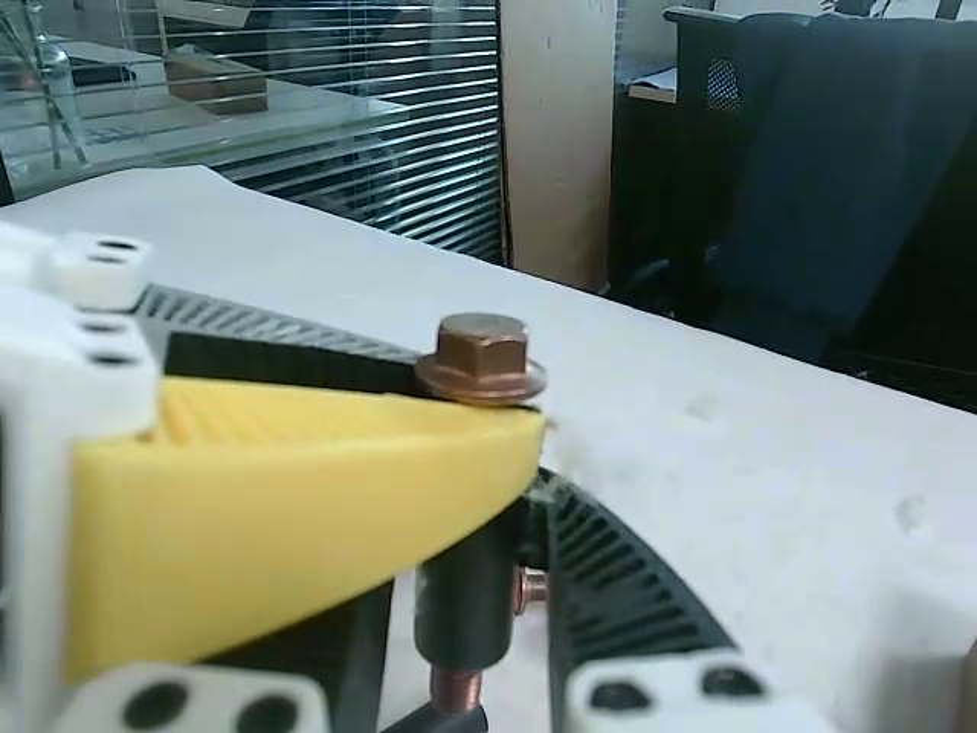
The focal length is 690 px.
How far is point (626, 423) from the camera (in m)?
0.38
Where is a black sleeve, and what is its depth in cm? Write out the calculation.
Pixel: (466, 593)
Edges: (416, 578), (512, 589)
Apparent size = √((512 − 416)² + (589 − 578)²) = 97 px
Real size ≈ 1.8 cm
Distance from the camera = focal length × real size ÷ apparent size = 690 × 1.8 ÷ 97 = 12.8 cm
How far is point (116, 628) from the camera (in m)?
0.06
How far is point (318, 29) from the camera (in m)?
1.04
